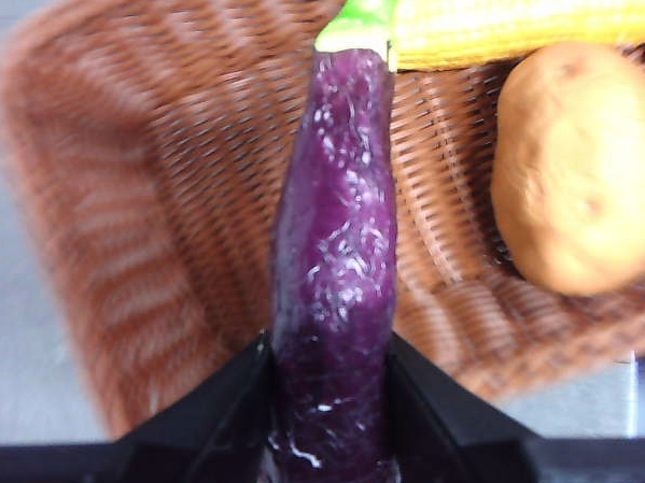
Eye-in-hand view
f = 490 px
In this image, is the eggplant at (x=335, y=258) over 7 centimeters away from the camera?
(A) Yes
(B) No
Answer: A
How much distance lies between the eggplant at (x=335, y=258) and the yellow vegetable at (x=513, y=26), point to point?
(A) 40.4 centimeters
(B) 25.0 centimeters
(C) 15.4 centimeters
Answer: C
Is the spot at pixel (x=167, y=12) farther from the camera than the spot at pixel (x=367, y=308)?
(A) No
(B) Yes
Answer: B
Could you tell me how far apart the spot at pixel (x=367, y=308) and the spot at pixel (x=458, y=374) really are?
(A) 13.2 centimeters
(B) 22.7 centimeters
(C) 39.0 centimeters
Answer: A
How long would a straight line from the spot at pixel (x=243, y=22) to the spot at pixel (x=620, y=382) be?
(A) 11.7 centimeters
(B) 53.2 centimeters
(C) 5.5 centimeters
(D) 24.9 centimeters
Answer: D
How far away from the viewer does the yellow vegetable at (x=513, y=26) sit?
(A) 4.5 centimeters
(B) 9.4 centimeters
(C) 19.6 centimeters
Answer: C
